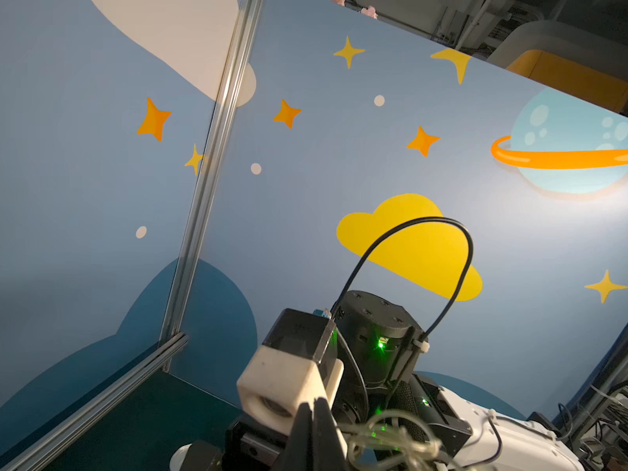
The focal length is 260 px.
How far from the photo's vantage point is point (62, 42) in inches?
11.21

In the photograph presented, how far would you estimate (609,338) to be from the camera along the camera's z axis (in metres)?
0.581

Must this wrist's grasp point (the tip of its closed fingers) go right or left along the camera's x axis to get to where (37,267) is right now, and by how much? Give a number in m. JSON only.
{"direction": "left", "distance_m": 0.354}

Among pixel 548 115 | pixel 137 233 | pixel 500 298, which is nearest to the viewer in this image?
pixel 137 233

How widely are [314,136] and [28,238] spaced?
48.6 cm

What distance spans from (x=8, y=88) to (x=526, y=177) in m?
0.790

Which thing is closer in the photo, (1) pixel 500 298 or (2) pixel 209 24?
(2) pixel 209 24

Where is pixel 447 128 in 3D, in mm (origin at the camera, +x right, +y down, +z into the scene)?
(275, -205, 563)

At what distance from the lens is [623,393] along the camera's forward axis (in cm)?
56.1

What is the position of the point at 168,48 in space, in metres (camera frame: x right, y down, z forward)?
(-0.220, -0.261, 0.412)

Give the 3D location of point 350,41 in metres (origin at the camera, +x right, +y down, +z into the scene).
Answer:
(0.074, -0.367, 0.561)

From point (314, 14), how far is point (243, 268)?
534mm

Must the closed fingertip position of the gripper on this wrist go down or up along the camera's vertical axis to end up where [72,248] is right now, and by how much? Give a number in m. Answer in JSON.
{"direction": "up", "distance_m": 0.039}

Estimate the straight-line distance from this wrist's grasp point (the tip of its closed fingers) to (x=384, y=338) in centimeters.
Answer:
12.3

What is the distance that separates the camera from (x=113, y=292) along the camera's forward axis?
0.474 metres

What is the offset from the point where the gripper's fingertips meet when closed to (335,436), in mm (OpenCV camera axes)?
(7, -3, -20)

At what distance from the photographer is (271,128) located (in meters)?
0.599

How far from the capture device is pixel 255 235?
2.087ft

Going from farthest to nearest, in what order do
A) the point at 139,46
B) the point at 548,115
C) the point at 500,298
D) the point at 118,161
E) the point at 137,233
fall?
the point at 500,298, the point at 548,115, the point at 137,233, the point at 118,161, the point at 139,46

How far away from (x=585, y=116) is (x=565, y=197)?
0.146 m

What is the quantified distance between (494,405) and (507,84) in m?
0.681

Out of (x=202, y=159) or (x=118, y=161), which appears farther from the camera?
(x=202, y=159)

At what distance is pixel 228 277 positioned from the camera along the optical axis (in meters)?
0.659

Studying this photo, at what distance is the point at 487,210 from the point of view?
1.885 ft

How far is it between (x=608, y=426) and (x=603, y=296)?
1.104 feet

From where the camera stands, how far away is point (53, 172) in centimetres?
31.6
